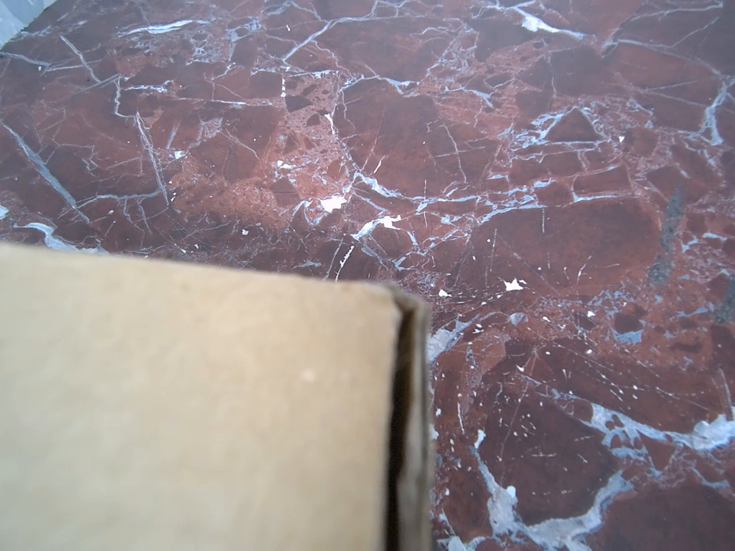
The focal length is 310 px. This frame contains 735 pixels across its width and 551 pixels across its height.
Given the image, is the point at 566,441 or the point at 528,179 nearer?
the point at 566,441

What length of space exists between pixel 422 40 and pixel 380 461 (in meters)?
0.395

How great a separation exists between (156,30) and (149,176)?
0.241 m

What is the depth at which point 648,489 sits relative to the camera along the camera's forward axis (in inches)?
6.62

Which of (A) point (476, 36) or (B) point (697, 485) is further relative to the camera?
(A) point (476, 36)

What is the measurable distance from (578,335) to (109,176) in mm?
432

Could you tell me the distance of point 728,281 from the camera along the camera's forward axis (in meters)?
0.207

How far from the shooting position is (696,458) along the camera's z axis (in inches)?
6.75

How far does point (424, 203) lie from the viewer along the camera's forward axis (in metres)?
0.259

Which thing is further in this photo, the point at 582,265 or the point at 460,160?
the point at 460,160

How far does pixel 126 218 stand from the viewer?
290 mm

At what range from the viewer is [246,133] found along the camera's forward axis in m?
0.316

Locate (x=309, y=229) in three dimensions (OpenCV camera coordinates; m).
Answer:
(-0.048, -0.036, 0.262)

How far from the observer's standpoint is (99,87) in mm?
377

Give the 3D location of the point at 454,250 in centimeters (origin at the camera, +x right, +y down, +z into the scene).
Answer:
(6.7, -1.8, 23.9)

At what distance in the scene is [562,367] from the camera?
19.8 centimetres

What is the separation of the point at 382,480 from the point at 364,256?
182mm
